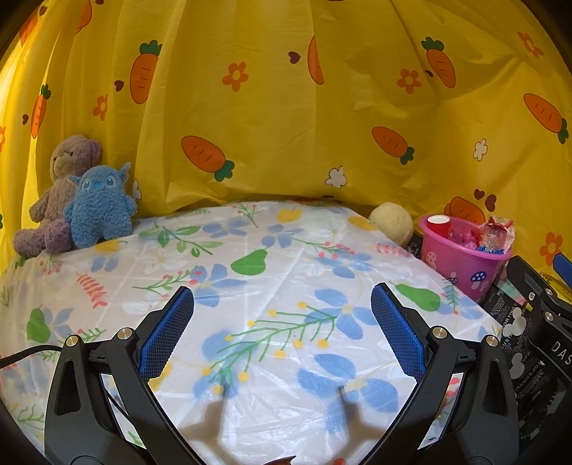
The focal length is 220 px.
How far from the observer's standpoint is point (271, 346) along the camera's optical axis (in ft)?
0.725

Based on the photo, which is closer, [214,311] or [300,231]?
[214,311]

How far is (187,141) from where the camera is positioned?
1.629 feet

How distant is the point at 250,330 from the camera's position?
0.240m

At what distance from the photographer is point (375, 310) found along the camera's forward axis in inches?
4.18

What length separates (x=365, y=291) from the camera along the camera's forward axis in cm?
31.3

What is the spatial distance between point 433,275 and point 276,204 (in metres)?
0.422

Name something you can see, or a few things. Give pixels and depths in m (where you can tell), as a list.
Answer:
- yellow curtain (285, 106): 0.445 m
- desk (271, 257): 0.394 m
- brown teddy bear (56, 192)
- blue fuzzy toy (99, 207): 0.355 m

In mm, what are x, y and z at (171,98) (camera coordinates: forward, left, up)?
(389, 265, 311)

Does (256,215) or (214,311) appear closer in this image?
(214,311)

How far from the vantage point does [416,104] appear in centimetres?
52.0

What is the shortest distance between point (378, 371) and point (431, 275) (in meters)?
0.237

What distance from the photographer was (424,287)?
12.37 inches

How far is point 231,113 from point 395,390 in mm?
623

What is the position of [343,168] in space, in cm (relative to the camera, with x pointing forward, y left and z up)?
(54.7, -15.0, 16.6)

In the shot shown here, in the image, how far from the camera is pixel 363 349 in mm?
216

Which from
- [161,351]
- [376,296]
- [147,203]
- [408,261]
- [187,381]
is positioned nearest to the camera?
[161,351]

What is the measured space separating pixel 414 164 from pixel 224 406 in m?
0.789
